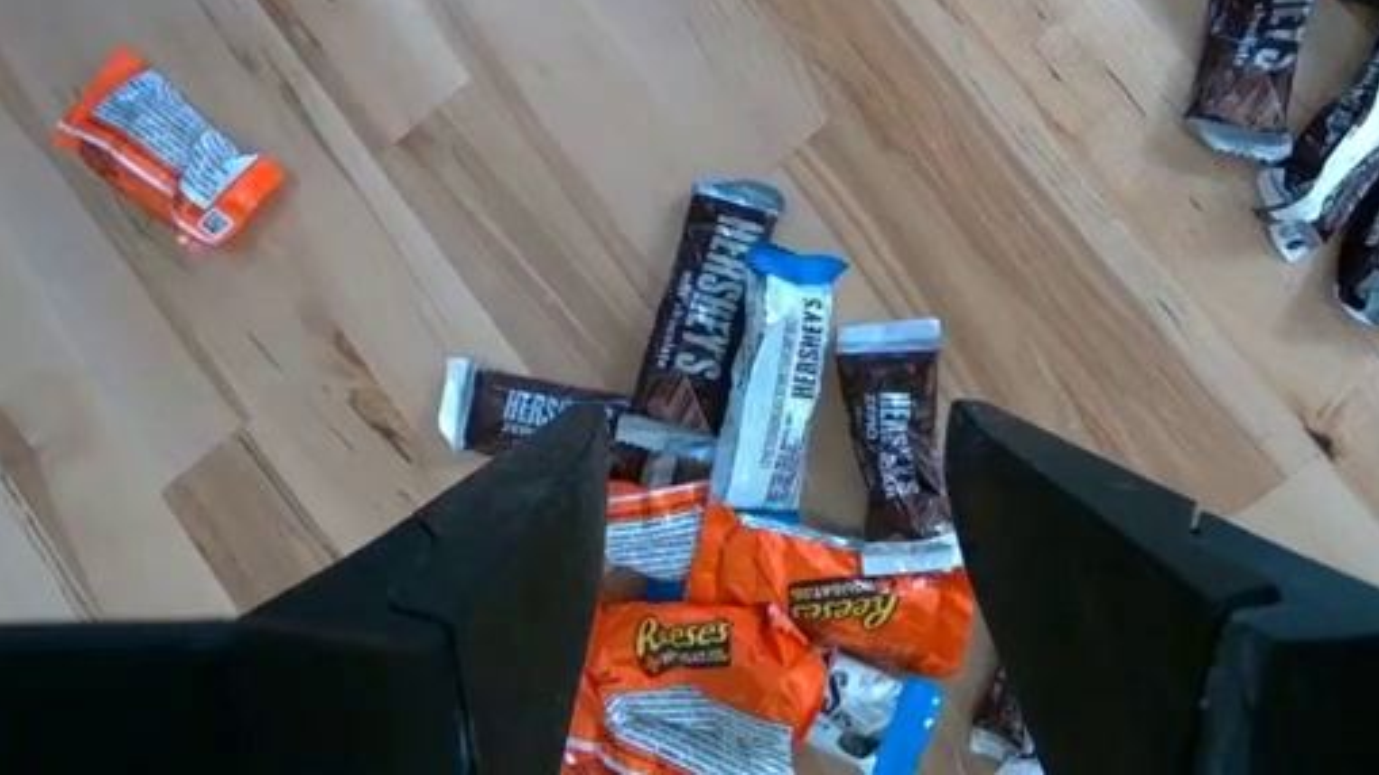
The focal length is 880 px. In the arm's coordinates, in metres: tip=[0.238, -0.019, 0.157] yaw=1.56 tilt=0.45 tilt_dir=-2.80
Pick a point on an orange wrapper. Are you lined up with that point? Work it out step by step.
Orange wrapper: at (892, 616)
Spot straight below the gripper: (832, 385)
Offset right in the picture ≈ 0.017 m
Offset up in the picture ≈ -0.067 m
Picture right, in the arm's axes = (cos(yaw), sin(yaw)) = (cos(1.56), sin(1.56)) = (0.011, 1.000)
Picture up, in the arm's axes = (-sin(yaw), cos(yaw)) = (-1.000, 0.011)
Move = offset right × picture right + offset up × picture up = 0.017 × (0.011, 1.000) + (-0.067) × (-1.000, 0.011) = (0.067, 0.016) m
Goal = tip + move = (0.238, -0.019) + (0.067, 0.016) = (0.305, -0.003) m
Distance to move = √(0.067² + 0.016²) = 0.069 m
Lined up (within 0.02 m)? 0.069 ≥ 0.02, so no
